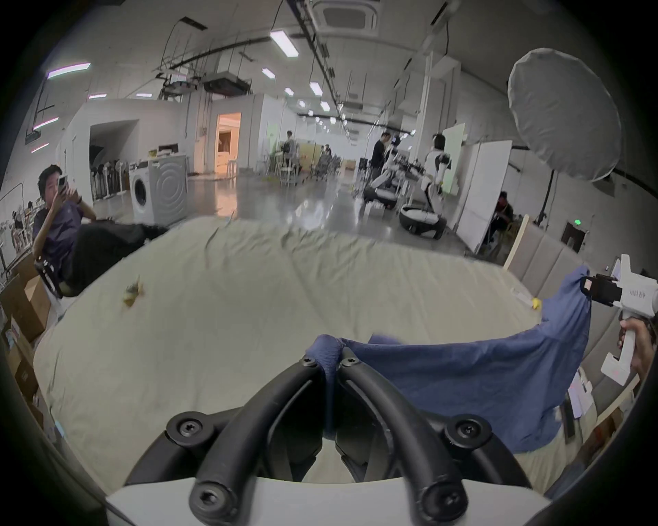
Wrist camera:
camera range to point <432, 318> = 0.51 m
camera range to point <391, 320> = 0.49 m
camera range to point <452, 233> = 3.21 m
